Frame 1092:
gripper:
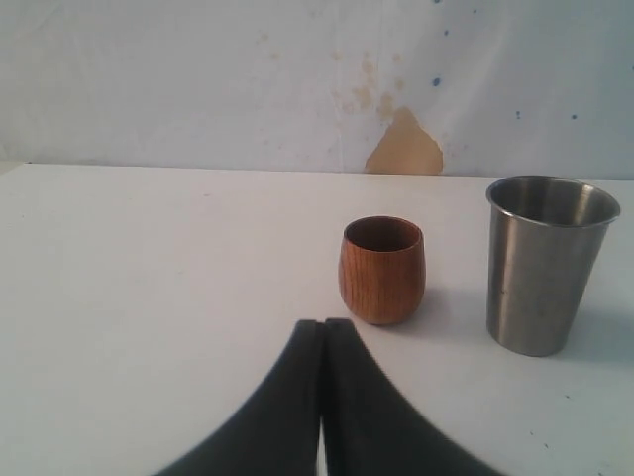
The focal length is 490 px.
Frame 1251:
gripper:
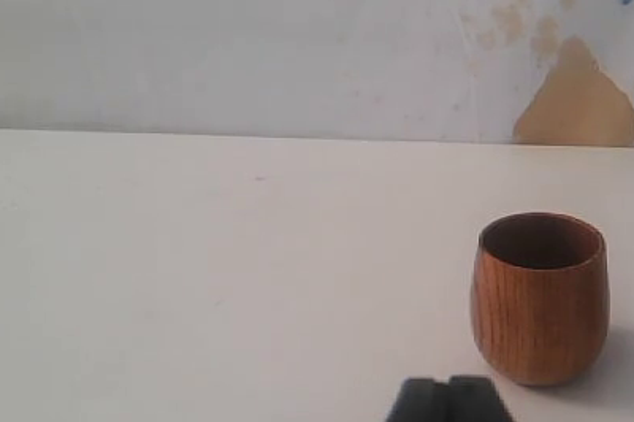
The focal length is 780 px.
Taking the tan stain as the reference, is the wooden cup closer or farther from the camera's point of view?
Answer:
closer
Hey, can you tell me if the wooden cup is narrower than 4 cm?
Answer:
no
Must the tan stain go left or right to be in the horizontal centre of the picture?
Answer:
left
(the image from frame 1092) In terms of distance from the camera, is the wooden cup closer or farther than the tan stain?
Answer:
closer
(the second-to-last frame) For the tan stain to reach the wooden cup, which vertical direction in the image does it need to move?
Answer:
down
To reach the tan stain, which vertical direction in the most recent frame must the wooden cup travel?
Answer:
up
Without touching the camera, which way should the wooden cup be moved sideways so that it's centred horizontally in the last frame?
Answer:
left
